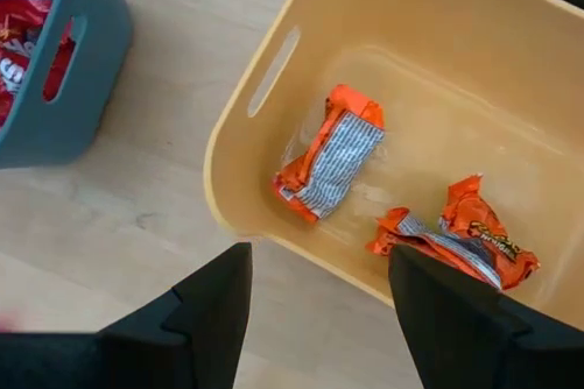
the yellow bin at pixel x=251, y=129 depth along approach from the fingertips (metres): 0.08
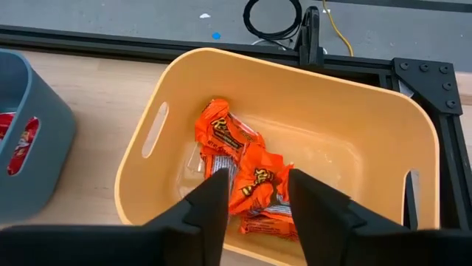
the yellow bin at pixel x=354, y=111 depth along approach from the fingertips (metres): 0.10
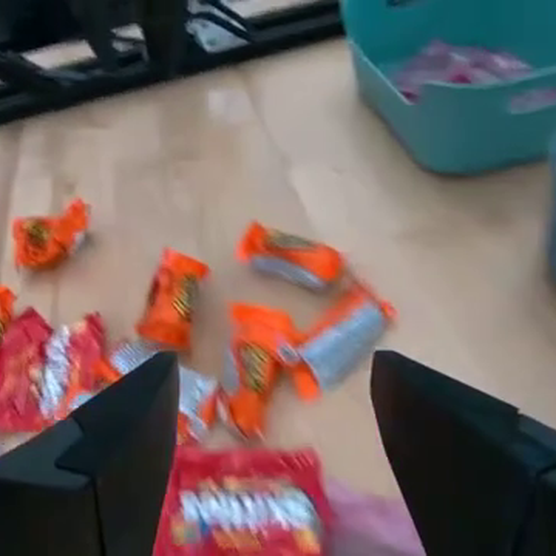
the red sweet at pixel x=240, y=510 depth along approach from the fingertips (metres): 0.08
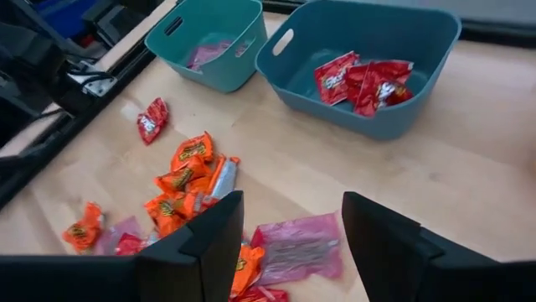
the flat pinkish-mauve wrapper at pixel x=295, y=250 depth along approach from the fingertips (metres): 0.13
